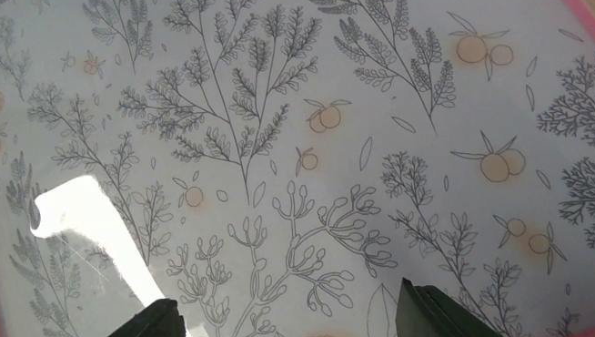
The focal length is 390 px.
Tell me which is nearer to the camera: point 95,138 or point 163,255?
point 163,255

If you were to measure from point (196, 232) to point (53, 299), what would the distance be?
0.085 m

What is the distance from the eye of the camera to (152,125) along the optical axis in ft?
0.615

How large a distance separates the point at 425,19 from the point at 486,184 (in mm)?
71

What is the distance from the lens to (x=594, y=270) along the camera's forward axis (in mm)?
134

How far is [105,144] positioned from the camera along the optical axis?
0.632 ft

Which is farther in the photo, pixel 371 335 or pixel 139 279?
pixel 139 279

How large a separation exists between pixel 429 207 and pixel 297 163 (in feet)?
0.182

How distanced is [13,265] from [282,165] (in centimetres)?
15.4

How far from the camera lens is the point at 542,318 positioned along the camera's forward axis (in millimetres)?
135

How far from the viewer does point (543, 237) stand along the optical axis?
13.9cm

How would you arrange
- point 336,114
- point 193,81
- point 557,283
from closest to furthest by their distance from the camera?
point 557,283
point 336,114
point 193,81

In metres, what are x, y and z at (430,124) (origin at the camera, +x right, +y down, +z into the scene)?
(0.052, -0.017, 0.155)

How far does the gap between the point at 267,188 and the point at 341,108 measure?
0.046 m

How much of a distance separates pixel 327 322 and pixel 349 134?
2.98 inches

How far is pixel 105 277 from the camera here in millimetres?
180

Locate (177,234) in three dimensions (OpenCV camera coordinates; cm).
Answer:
(-5.4, 3.0, 17.4)

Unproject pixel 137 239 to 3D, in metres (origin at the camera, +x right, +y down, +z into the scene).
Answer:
(-0.075, 0.033, 0.179)

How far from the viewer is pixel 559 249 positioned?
137mm

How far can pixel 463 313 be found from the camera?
74mm

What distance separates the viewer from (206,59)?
186 millimetres

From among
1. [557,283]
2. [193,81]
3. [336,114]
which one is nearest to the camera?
[557,283]
